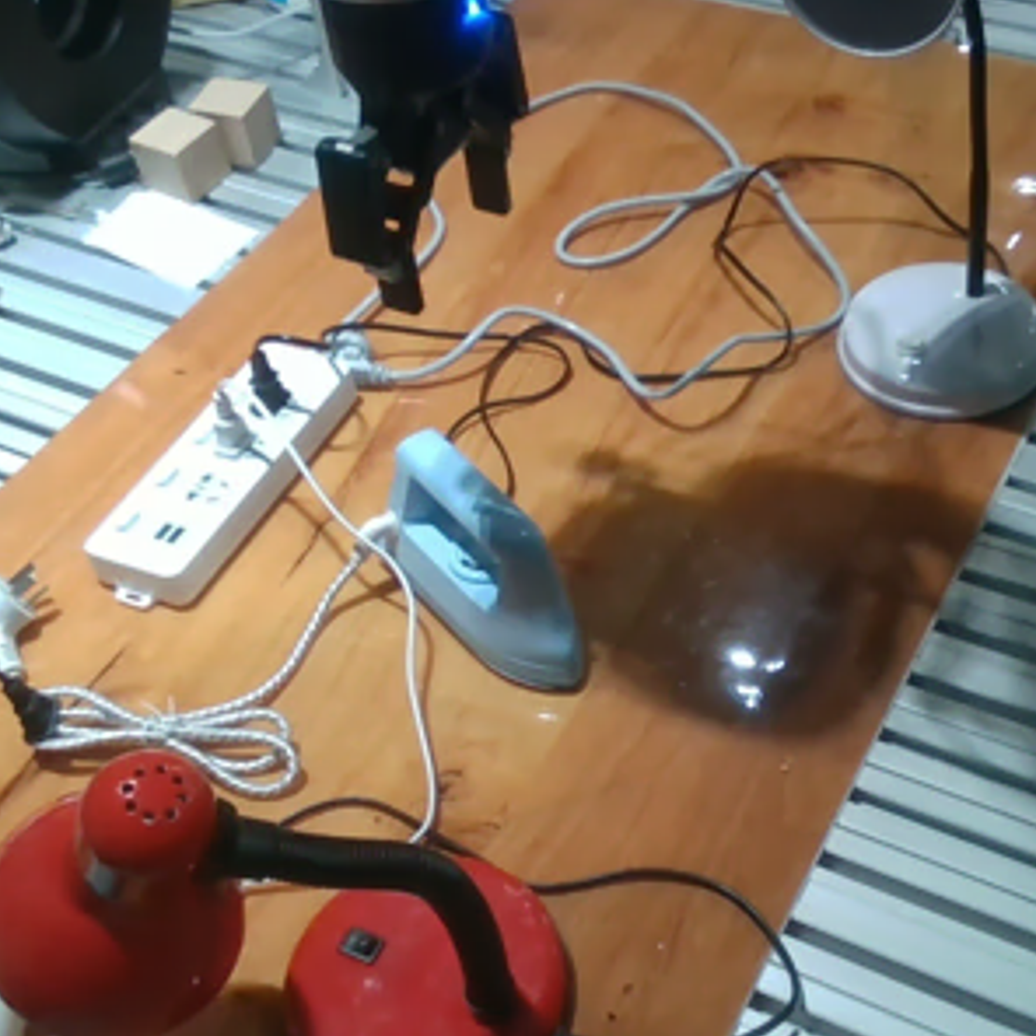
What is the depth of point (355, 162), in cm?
72.3
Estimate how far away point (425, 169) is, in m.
0.76
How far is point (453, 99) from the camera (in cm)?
77.3
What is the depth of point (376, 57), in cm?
71.6
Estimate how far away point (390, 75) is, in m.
0.72
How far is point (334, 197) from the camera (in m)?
0.74
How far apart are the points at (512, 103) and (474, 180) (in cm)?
4.7
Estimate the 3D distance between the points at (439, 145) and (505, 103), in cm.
8.9
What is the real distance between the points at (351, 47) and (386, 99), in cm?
2.7
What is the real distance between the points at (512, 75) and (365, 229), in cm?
13.3
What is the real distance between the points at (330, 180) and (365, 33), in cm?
6.7
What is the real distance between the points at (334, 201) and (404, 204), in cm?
3.6
